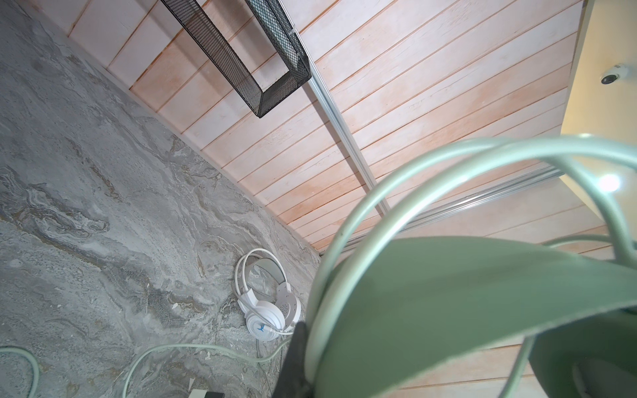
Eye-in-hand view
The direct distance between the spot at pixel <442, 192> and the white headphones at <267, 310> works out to 53 centimeters.
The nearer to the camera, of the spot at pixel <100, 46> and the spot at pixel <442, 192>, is the spot at pixel <442, 192>.
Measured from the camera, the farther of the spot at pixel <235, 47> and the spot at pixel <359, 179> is the spot at pixel <359, 179>.
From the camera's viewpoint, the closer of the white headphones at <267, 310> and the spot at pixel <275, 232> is the white headphones at <267, 310>.
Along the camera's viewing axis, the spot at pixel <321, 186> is 82 centimeters out.
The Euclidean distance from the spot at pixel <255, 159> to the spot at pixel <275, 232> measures 26 centimeters.
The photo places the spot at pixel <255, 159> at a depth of 71 centimeters.
